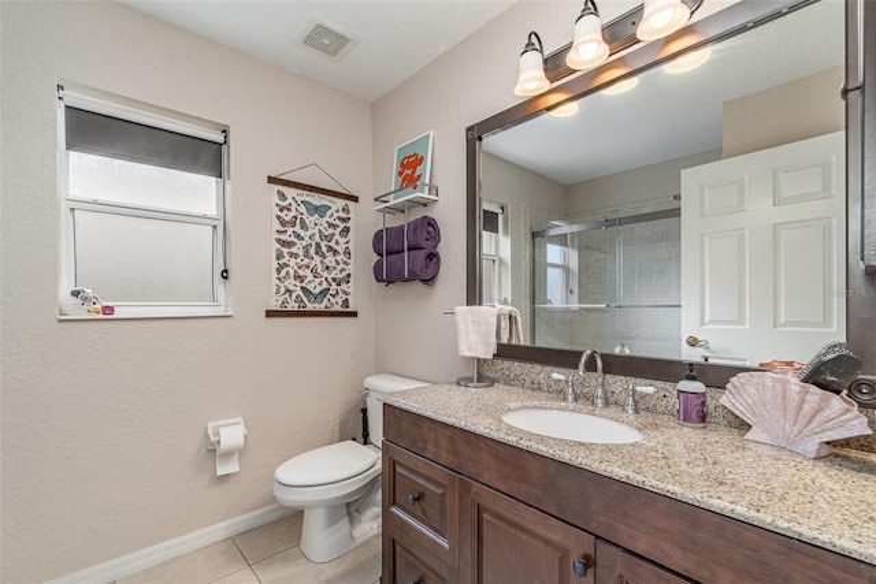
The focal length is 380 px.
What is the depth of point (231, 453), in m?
1.90
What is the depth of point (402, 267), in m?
2.00
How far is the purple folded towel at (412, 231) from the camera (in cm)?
197.9
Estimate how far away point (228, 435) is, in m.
1.90
